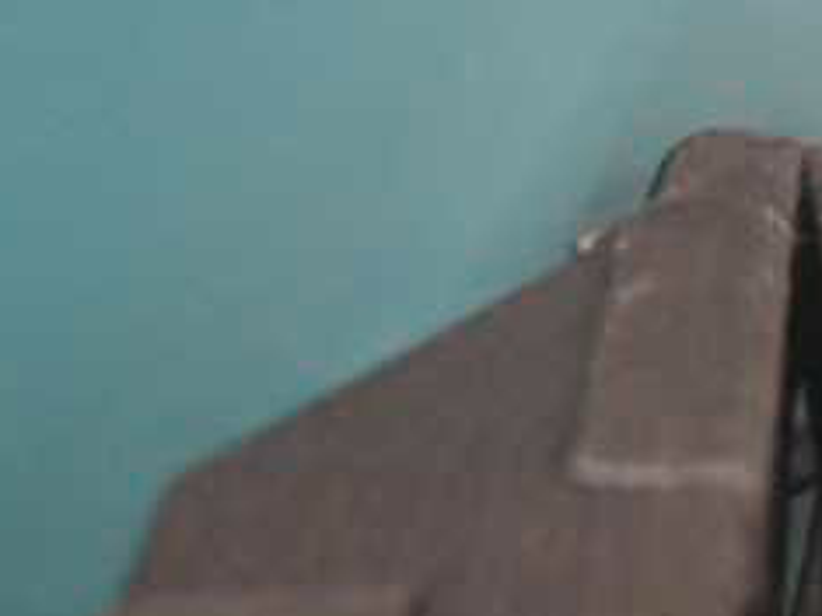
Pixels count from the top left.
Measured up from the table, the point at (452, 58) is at 0.0 inches.
